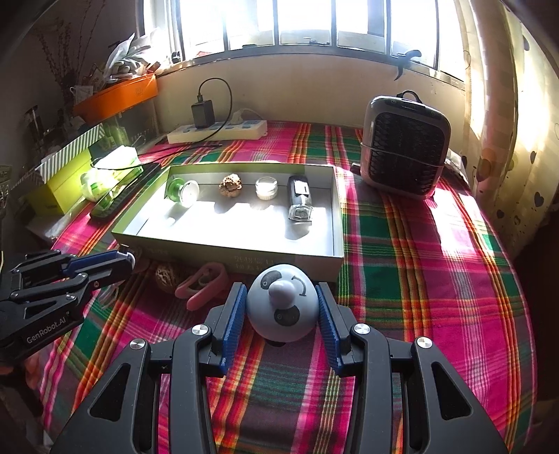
Moving the small heater over to the walnut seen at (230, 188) requires a horizontal shift in the frame to the left.
Left/right direction to push the round grey panda-face toy to the small heater: right.
the depth move for the round grey panda-face toy to reach the walnut, relative to the camera, is farther
The answer for where the round grey panda-face toy is vertically in the image relative to the small heater is down.
